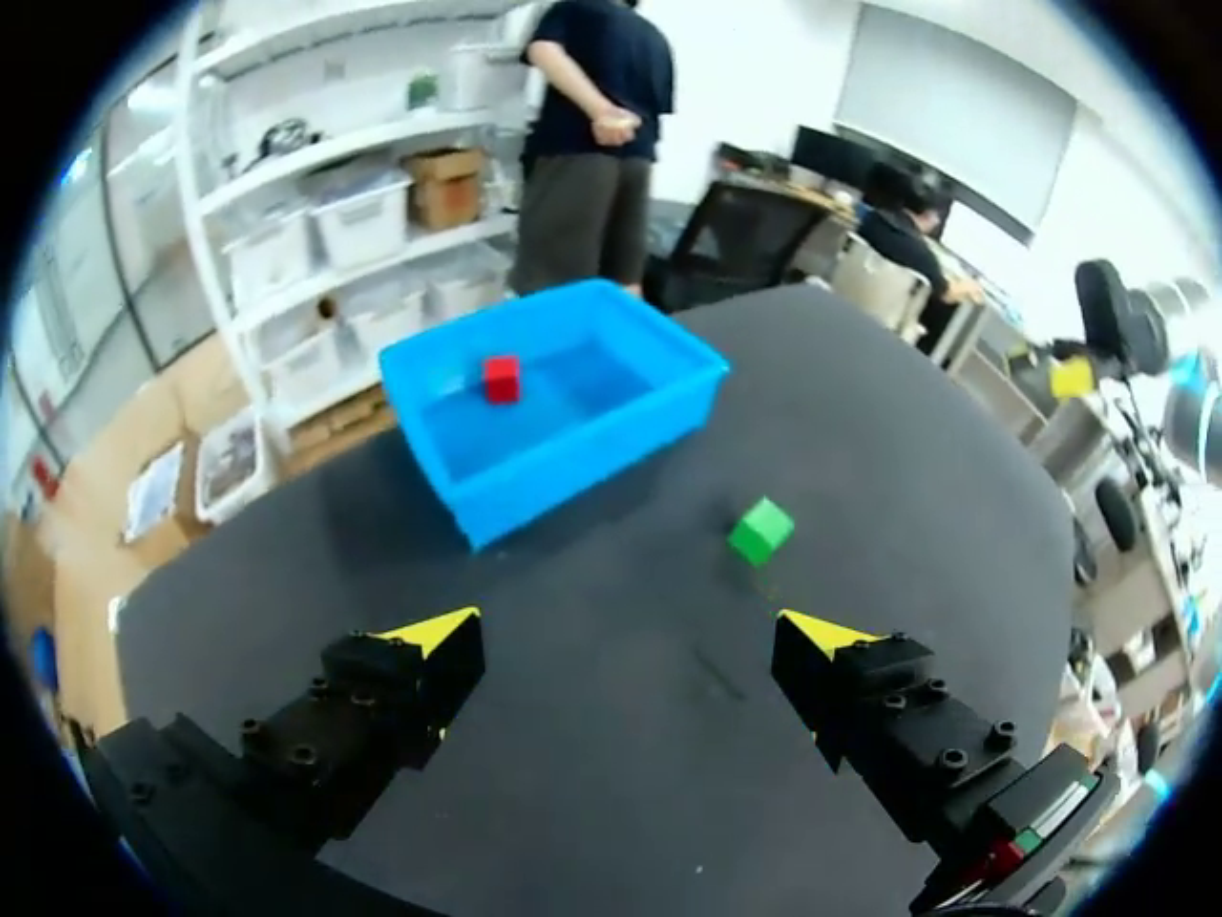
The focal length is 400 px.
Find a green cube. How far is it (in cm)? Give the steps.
Pixel: (766, 526)
Edge pixels: (741, 553), (780, 511)
Apparent size = sqrt((780 - 741)^2 + (553 - 511)^2) = 57 px
Real size ≈ 4.0 cm
Distance from the camera = focal length * real size / apparent size = 400 * 4.0 / 57 = 28.1 cm
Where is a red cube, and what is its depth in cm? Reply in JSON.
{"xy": [503, 377], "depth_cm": 31.5}
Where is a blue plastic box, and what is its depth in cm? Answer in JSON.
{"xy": [617, 381], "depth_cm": 37.4}
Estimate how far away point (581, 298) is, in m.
0.359
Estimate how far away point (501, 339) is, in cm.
33.3
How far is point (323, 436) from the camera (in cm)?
114.0
